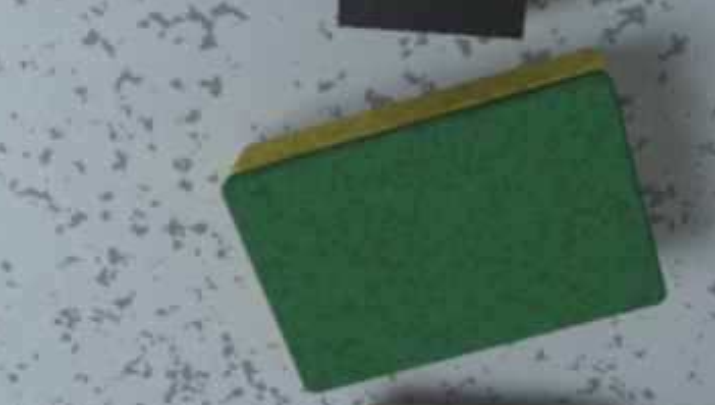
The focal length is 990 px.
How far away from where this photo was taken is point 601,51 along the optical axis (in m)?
0.232

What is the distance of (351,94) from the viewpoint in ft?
0.796

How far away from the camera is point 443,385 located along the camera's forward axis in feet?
0.897

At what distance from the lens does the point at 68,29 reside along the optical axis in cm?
24.3

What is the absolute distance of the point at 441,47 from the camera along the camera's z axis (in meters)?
0.235

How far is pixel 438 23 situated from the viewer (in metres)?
0.212

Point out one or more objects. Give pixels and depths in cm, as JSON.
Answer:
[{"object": "sponge", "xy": [449, 222], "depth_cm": 22.5}]

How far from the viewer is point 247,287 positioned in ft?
0.875

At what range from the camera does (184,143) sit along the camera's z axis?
0.827 feet
